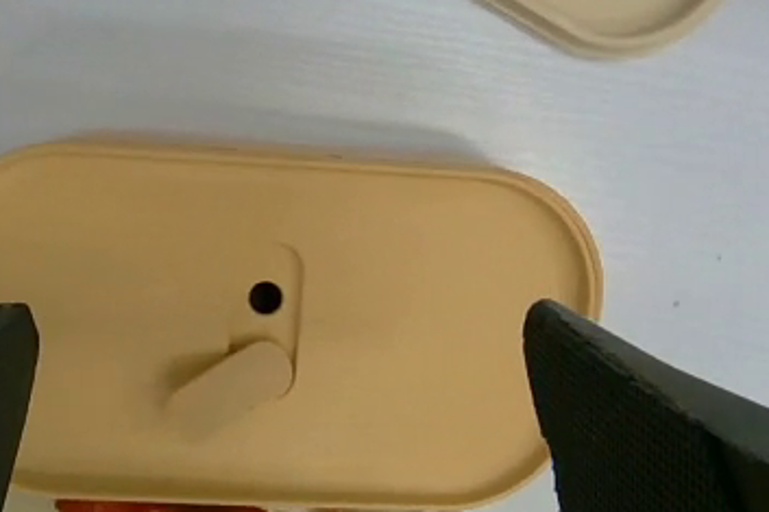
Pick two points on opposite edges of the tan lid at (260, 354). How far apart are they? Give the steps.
Physical span ≈ 10.1 cm
Opposite edges: (254, 499), (269, 155)
Span in the image = sqrt((269 - 254)^2 + (499 - 155)^2) = 344 px
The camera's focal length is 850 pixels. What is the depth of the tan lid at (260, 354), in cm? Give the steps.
Distance from the camera = focal length * physical span / span in the image = 850 * 10.1 / 344 = 25.0 cm
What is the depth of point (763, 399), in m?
0.303
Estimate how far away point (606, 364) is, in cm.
11.2
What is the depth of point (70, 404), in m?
0.244
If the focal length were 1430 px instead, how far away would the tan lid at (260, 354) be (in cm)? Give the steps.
Distance from the camera = focal length * physical span / span in the image = 1430 * 10.1 / 344 = 42.0 cm
